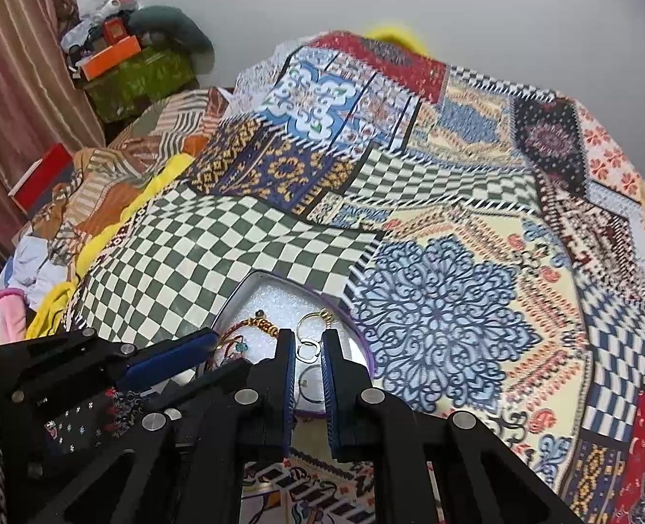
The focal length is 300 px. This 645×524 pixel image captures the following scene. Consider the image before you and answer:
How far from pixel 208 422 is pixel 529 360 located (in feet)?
0.566

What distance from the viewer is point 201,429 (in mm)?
61

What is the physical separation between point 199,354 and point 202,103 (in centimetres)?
86.4

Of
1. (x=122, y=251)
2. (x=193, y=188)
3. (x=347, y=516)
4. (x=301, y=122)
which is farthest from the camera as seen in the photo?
(x=301, y=122)

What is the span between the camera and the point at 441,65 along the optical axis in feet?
1.647

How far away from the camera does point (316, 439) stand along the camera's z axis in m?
0.154

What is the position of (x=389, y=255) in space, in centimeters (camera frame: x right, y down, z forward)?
(4.8, -0.5, 20.7)

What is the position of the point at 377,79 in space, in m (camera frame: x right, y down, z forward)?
(0.091, -0.286, 0.399)

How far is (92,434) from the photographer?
0.145 m

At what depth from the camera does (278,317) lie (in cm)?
17.8

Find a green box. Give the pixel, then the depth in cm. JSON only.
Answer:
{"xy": [140, 77], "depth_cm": 97.5}

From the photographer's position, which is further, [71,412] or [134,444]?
[71,412]

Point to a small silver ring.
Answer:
[308, 348]

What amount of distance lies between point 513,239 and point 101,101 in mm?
1739

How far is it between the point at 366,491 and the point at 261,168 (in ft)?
1.070

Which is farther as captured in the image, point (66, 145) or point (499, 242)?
point (66, 145)

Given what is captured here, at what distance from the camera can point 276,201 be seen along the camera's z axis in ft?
0.918

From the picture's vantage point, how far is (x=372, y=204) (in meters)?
0.287

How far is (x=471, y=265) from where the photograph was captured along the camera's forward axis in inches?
7.67
